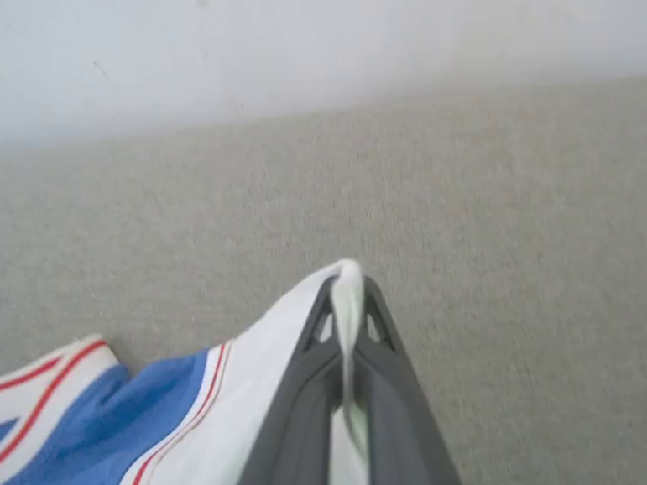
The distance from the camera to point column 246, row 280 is 233 millimetres.
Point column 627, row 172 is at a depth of 237 millimetres.
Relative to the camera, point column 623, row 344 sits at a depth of 185 millimetres.
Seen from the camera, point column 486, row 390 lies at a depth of 184 millimetres.
